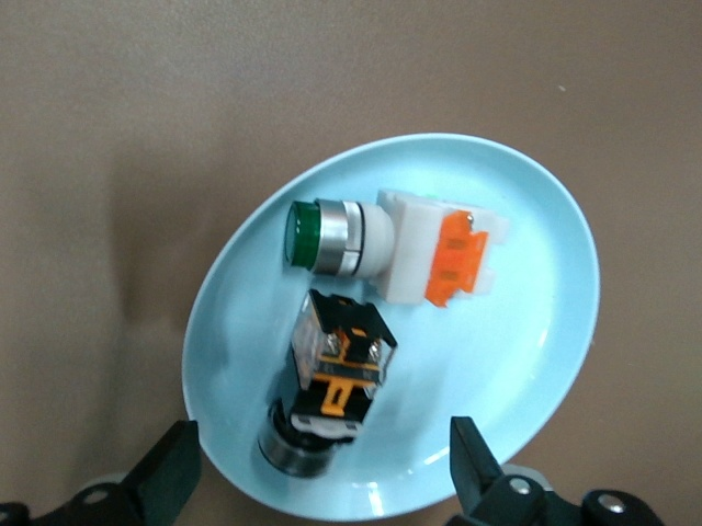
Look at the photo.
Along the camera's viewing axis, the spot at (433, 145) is 0.15 metres out.
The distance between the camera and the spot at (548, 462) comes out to 0.26 metres.
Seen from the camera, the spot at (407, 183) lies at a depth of 0.16 metres.
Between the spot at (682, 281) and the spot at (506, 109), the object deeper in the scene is the spot at (682, 281).
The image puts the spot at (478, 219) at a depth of 0.15 metres.
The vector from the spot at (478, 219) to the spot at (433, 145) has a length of 0.03 metres.
